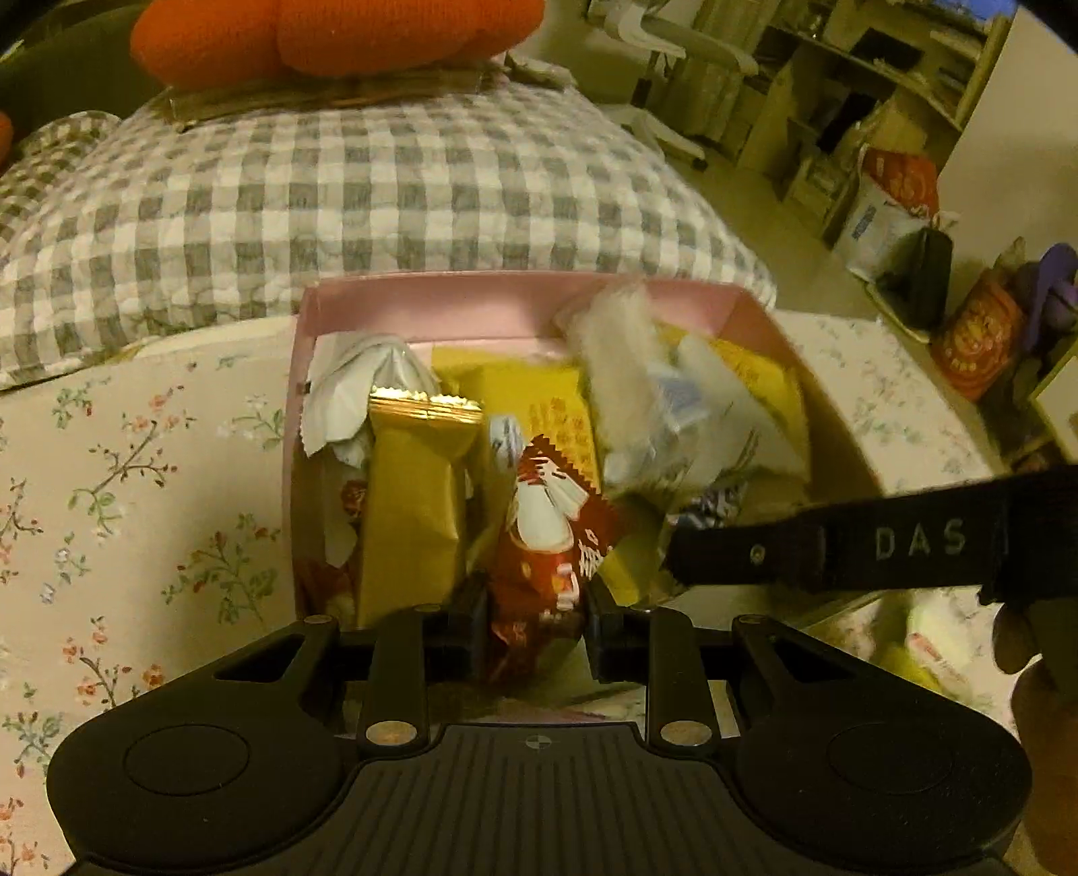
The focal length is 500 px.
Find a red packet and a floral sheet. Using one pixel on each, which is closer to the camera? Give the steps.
Red packet: pixel (559, 530), depth ≈ 13.4 cm
Floral sheet: pixel (143, 560), depth ≈ 15.4 cm
Comparison: 13.4 < 15.4
Closer to the camera: red packet
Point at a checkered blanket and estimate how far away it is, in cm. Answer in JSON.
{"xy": [211, 223], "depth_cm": 19.8}
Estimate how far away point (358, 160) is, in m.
0.232
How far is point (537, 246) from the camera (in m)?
0.273
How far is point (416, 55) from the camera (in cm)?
24.9
